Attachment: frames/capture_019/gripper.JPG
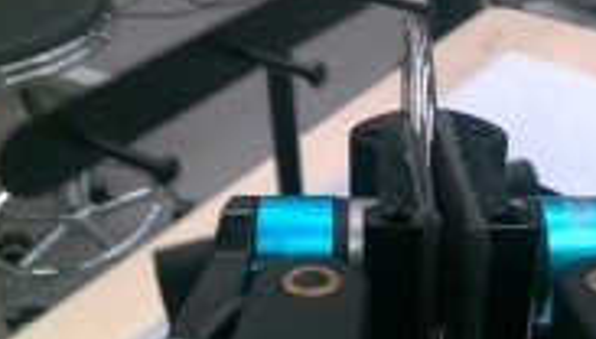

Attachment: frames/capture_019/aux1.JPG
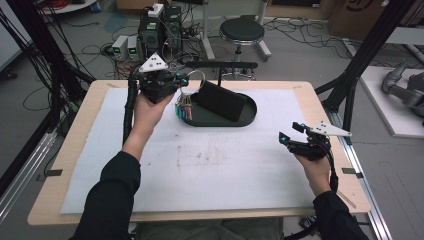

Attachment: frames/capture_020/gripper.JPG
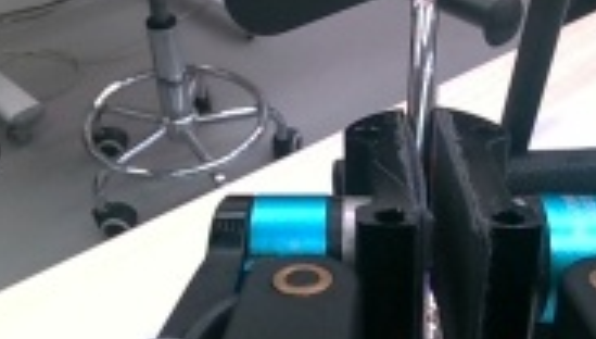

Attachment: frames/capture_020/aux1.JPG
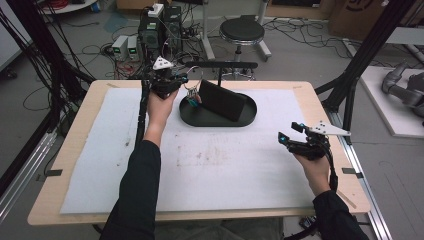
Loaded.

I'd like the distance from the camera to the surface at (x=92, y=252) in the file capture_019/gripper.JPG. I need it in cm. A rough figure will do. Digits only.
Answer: 137
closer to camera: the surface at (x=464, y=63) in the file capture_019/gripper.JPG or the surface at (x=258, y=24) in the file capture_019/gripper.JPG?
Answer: surface at (x=258, y=24) in the file capture_019/gripper.JPG
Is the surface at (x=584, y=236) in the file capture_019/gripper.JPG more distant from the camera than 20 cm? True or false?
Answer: False
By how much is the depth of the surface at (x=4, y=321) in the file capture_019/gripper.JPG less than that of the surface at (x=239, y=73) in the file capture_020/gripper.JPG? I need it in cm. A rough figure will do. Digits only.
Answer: 29
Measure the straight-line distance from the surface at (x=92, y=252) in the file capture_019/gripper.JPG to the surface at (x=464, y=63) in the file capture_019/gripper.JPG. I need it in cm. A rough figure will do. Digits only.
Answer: 95
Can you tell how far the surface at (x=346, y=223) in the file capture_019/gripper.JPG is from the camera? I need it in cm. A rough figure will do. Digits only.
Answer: 9
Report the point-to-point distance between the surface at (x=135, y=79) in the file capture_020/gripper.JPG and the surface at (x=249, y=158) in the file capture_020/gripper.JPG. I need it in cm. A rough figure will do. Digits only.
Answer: 32
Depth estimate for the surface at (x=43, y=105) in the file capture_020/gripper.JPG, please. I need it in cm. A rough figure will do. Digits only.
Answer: 150
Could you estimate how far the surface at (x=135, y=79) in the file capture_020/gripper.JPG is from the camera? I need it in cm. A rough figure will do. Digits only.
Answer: 147
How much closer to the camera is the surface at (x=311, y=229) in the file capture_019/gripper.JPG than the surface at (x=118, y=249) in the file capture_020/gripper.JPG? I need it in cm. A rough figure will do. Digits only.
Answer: 26
